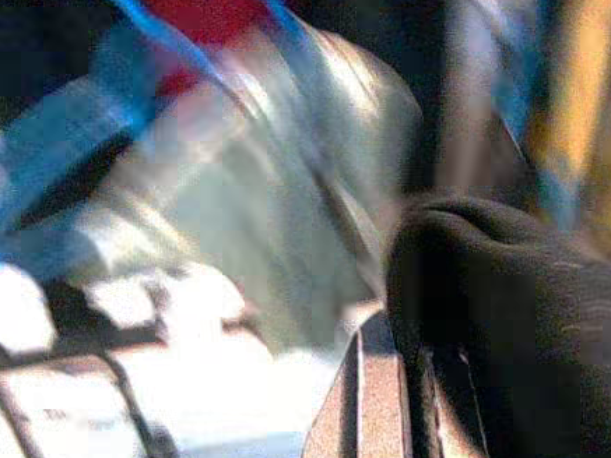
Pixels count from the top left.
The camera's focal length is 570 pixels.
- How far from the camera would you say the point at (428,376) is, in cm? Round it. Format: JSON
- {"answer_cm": 8}
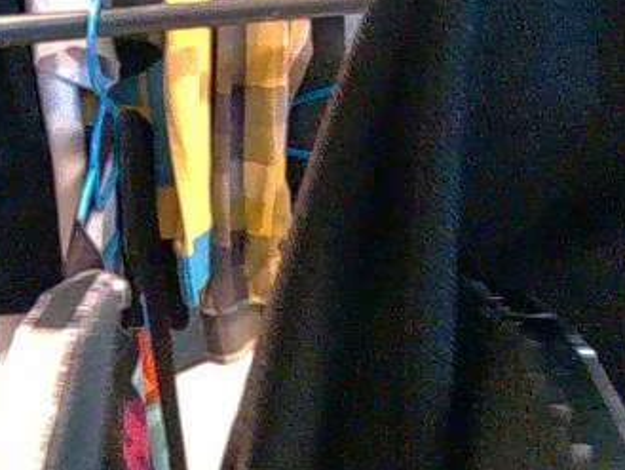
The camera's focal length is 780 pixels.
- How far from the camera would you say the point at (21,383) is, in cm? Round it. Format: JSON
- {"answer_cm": 7}
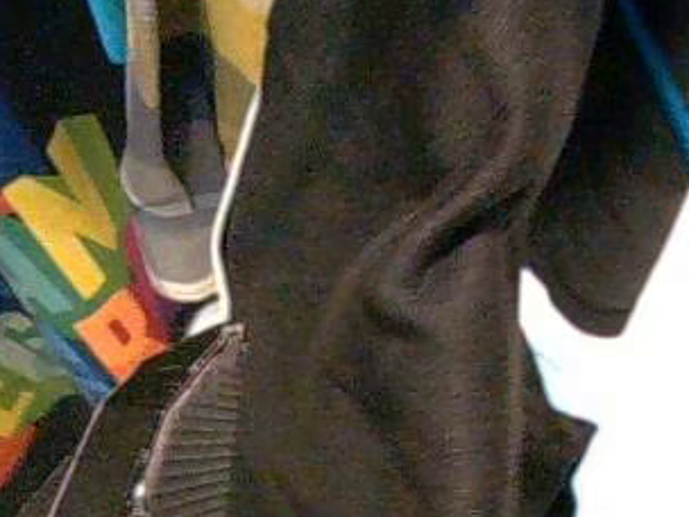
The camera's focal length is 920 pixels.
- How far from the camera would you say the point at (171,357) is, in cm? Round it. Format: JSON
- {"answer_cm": 10}
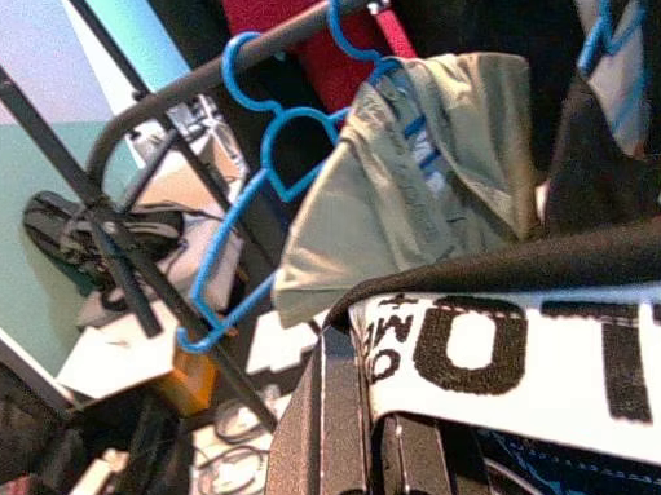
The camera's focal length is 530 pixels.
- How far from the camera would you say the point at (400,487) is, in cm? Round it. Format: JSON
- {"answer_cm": 6}
